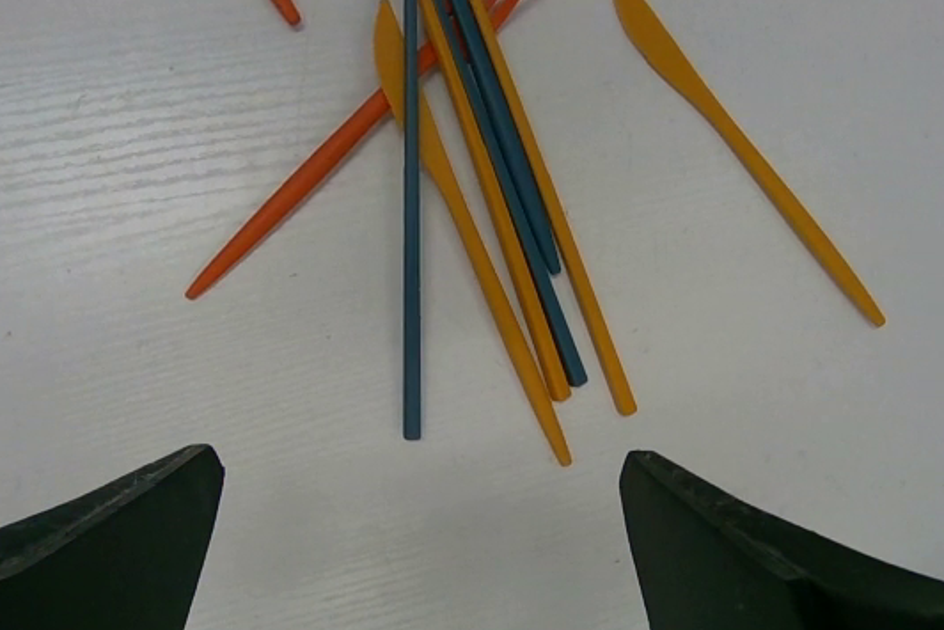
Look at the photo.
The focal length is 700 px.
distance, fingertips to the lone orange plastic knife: 0.22 m.
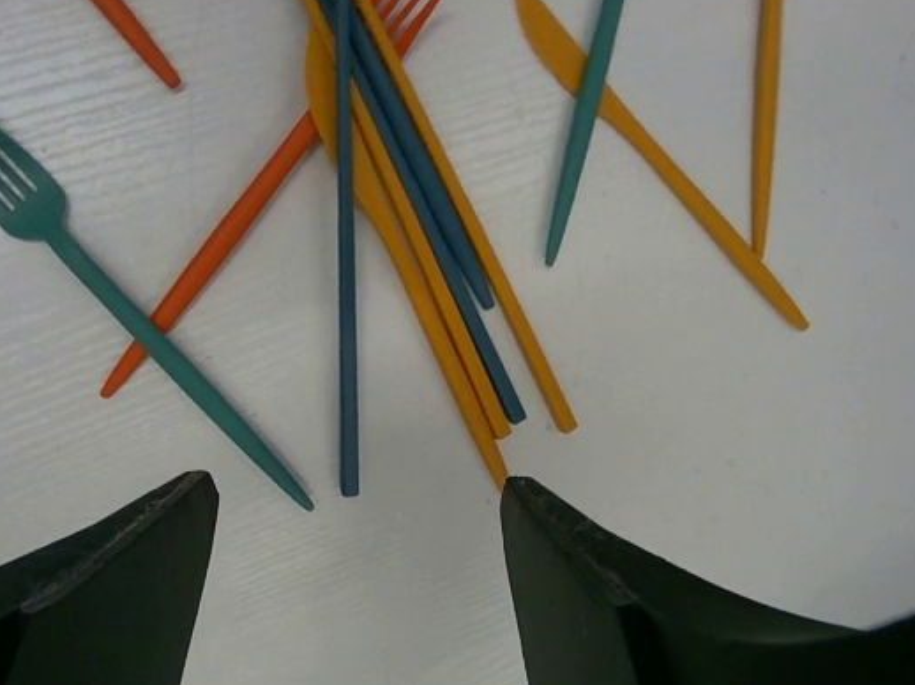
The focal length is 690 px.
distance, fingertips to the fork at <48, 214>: 0.15 m.
